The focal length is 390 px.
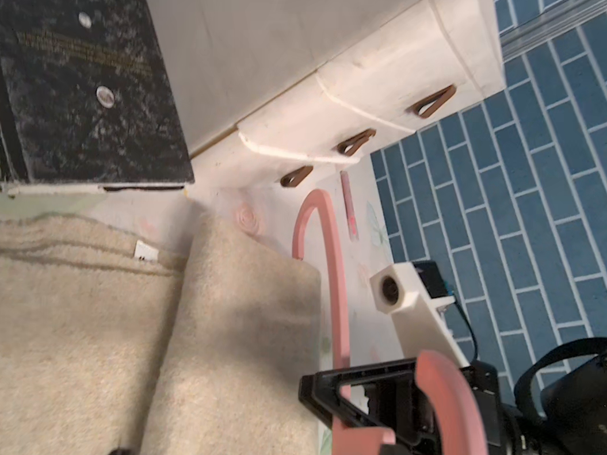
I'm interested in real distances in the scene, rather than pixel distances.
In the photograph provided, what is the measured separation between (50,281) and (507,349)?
2.395 feet

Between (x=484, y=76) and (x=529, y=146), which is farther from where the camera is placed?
(x=529, y=146)

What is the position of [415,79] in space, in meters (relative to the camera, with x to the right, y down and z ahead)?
(0.082, -0.105, 0.310)

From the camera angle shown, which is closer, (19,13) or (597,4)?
(19,13)

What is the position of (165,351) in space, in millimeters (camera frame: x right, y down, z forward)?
(-100, 84, 267)

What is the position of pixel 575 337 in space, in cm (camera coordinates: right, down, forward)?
(42.7, 16.5, 67.4)

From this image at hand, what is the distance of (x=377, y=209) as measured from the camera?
0.781 m

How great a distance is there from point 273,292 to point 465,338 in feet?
1.731

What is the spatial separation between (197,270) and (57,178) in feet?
0.386

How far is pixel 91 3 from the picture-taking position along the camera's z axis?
297mm

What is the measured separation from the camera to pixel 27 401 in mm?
193

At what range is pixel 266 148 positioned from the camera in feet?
1.113

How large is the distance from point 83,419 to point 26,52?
225 millimetres

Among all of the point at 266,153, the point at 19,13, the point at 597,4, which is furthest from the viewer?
the point at 597,4

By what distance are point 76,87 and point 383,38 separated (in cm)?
21.5

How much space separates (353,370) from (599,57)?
72.8 centimetres

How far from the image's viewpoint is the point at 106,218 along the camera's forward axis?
27.5cm

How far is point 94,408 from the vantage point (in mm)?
222

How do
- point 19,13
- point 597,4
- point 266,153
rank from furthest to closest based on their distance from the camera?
point 597,4 → point 266,153 → point 19,13

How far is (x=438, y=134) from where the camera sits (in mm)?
816

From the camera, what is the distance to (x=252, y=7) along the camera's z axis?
295 mm

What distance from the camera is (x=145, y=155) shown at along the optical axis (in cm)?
29.5

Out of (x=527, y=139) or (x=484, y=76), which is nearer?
(x=484, y=76)
